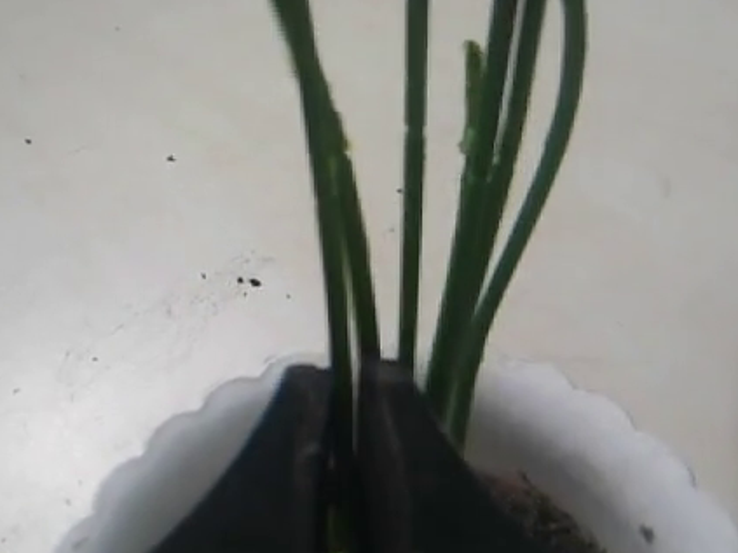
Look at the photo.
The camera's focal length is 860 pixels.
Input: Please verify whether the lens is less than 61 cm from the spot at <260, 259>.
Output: yes
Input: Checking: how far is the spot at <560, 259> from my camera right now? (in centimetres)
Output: 27.9 cm
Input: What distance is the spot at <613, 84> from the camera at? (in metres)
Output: 0.338 m
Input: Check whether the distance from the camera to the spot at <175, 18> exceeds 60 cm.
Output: no
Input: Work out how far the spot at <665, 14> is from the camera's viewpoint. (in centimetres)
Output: 36.7 cm
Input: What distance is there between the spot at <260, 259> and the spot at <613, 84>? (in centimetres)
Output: 15.7 cm
